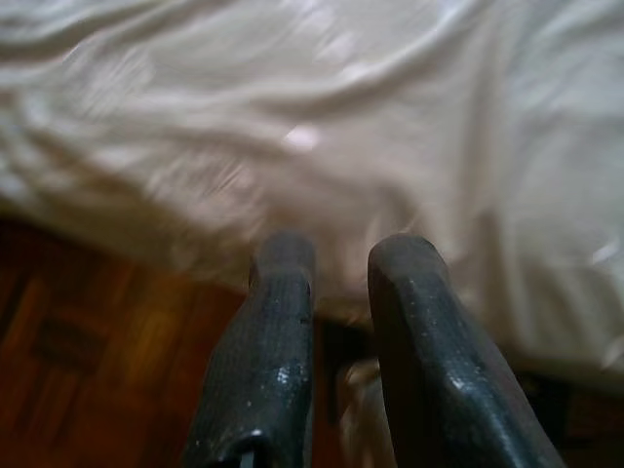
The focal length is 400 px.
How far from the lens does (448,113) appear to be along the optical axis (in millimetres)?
269

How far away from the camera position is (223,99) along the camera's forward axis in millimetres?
281

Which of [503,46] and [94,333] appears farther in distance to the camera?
[94,333]

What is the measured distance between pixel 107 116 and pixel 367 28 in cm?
19.9

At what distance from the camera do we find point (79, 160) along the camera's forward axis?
292 mm

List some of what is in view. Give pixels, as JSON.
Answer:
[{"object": "wooden floor", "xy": [88, 352]}]

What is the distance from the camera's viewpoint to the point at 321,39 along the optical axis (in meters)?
0.28

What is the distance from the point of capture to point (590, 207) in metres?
0.26

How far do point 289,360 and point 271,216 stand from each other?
226mm

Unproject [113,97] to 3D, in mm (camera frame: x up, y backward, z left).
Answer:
(101, -287, 147)

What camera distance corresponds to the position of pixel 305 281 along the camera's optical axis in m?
0.08

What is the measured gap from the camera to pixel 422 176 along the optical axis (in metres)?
0.27

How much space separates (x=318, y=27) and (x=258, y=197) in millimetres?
130

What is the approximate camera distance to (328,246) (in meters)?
0.28

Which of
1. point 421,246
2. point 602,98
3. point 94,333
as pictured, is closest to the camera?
point 421,246

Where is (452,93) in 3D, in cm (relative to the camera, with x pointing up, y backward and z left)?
(9.7, -27.0, -9.6)

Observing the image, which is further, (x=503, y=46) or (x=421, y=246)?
(x=503, y=46)

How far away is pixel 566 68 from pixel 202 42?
10.16 inches
